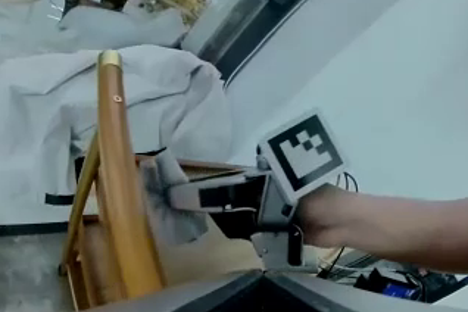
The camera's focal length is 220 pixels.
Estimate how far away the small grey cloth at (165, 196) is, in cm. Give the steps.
True size ≈ 10.5 cm
Edges: (147, 159), (188, 242)
Apparent size = √((188 − 147)² + (242 − 159)²) = 93 px
Distance from the camera = focal length × true size ÷ apparent size = 220 × 10.5 ÷ 93 = 24.8 cm
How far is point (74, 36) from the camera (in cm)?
53.6
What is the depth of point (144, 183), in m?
0.236
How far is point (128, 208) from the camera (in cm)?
14.4
